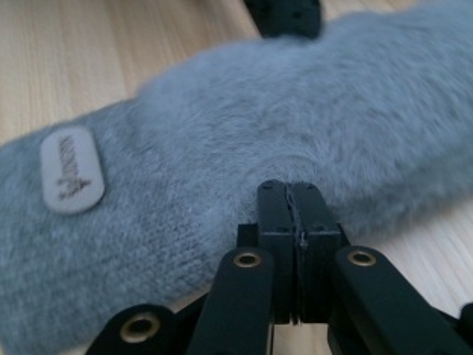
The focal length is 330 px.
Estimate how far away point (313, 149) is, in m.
0.11
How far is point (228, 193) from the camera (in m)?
0.11
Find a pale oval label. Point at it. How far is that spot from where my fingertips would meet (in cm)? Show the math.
Where the fingertips would meet: pixel (283, 201), depth: about 11.2 cm
Pale oval label: pixel (72, 169), depth: about 12.4 cm
Forward = object depth - fingertip depth = 12.4 - 11.2 = 1.2 cm
Right of the fingertips: about -7.9 cm
Down from the fingertips: about -1.1 cm
Total distance = sqrt(forward^2 + right^2 + down^2) = sqrt(1.2^2 + (-7.9)^2 + (-1.1)^2) = 8.1 cm
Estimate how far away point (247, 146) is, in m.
0.12
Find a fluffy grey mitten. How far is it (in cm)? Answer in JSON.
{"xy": [394, 111], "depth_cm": 11.2}
